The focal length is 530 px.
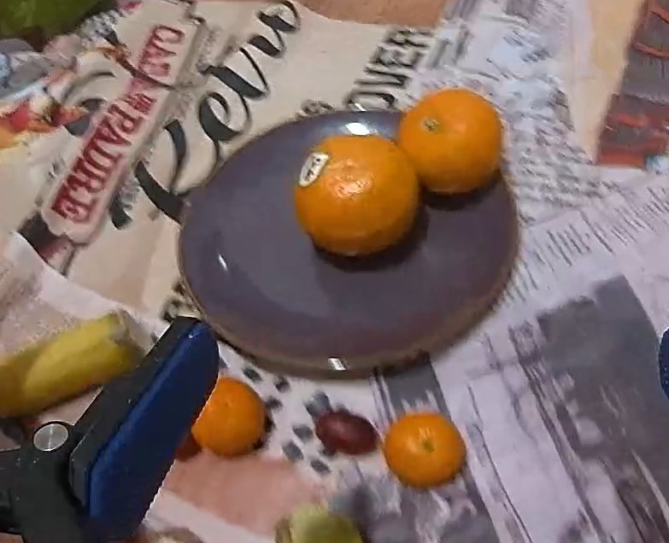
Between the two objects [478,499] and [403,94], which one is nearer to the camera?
[478,499]

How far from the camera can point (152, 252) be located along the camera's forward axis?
32.9 cm

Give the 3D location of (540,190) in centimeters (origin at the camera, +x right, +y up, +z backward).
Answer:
(12.2, 4.7, -29.6)

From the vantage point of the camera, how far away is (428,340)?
0.239m

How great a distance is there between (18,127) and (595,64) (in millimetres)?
488

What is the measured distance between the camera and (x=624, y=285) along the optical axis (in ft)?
0.810

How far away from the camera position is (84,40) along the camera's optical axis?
2.902 feet

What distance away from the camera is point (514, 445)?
0.219m

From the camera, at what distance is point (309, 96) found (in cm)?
40.4

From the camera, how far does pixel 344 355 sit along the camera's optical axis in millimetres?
247

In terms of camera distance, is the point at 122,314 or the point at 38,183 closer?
the point at 122,314

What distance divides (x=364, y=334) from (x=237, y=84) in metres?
0.262

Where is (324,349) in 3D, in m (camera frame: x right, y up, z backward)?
(-0.006, -0.037, -0.252)

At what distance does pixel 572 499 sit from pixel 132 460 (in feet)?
0.615

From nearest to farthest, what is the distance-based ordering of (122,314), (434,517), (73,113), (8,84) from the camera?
(434,517) → (122,314) → (73,113) → (8,84)

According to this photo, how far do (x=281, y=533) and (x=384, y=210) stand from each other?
0.159 m

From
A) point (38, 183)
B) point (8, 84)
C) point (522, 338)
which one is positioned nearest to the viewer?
point (522, 338)

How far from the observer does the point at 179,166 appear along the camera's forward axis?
14.77 inches

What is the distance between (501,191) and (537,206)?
0.079 ft

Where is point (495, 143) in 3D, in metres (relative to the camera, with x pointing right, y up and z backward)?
(0.089, 0.070, -0.277)

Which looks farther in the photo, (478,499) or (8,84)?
(8,84)

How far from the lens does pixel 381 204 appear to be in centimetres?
26.0

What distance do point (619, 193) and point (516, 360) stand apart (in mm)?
128
